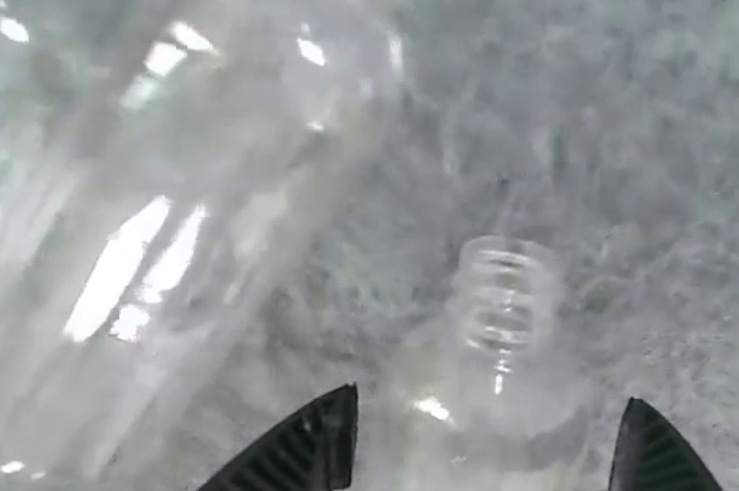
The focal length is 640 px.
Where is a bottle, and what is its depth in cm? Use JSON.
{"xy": [486, 432], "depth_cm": 15.3}
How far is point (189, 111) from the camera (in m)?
0.13
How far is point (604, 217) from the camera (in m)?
0.14
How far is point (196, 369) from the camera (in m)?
0.15
